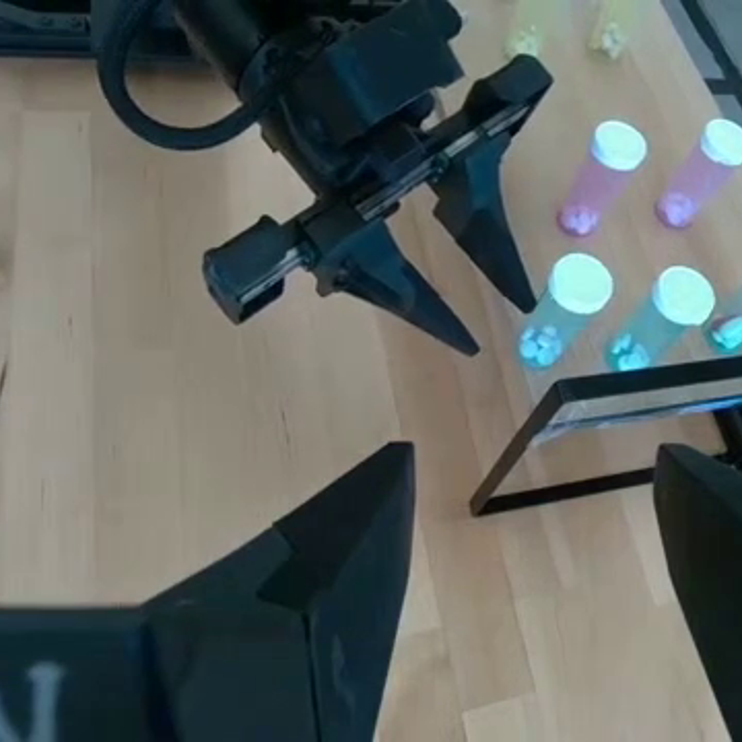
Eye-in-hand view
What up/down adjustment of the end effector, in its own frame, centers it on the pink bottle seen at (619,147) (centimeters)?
up by 4.1 centimeters

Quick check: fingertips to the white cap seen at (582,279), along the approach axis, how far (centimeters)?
~18.1 centimeters

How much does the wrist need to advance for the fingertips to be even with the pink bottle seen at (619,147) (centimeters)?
~24.5 centimeters

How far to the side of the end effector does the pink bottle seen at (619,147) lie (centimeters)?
right by 6.2 centimeters

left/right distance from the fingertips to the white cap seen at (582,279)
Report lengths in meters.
right by 0.037 meters

